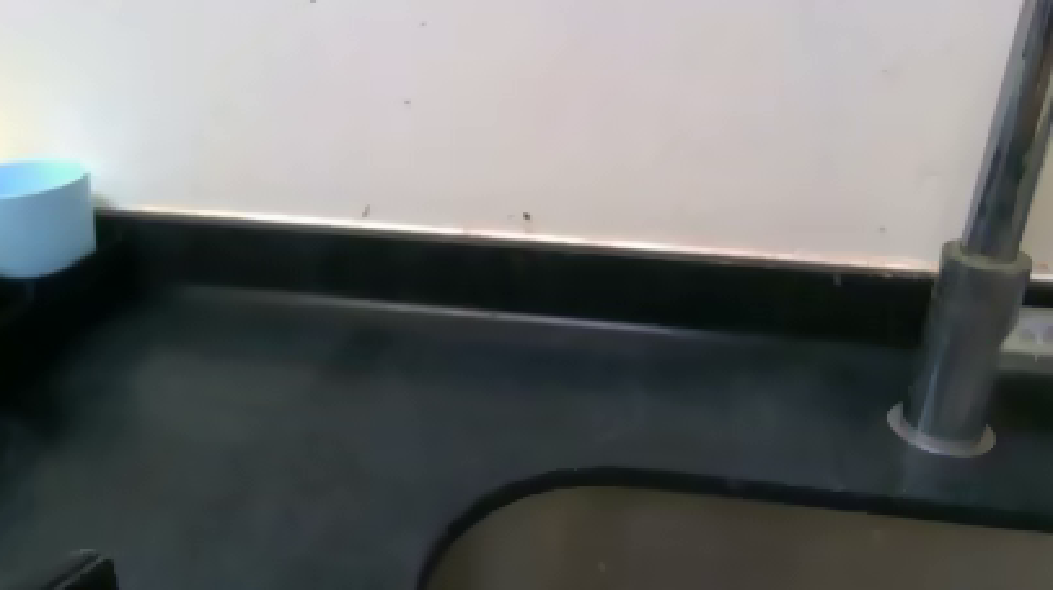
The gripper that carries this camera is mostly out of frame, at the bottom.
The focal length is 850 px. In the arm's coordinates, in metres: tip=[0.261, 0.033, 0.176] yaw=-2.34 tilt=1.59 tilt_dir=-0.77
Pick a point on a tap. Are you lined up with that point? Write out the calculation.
Tap: at (1015, 159)
Going straight down, the gripper lands: below the picture
Gap right in the picture ≈ 0.195 m
Gap up in the picture ≈ 0.271 m
Picture right, in the arm's axes = (cos(yaw), sin(yaw)) = (cos(-2.34), sin(-2.34)) = (-0.696, -0.718)
Picture up, in the arm's axes = (-sin(yaw), cos(yaw)) = (0.718, -0.696)
Move = gap right × picture right + gap up × picture up = 0.195 × (-0.696, -0.718) + 0.271 × (0.718, -0.696) = (0.059, -0.329) m
Target = tip + move = (0.261, 0.033) + (0.059, -0.329) = (0.320, -0.296) m
Length of the move = √(0.059² + (-0.329)²) = 0.334 m
Lined up (within 0.02 m)? 0.334 ≥ 0.02, so no
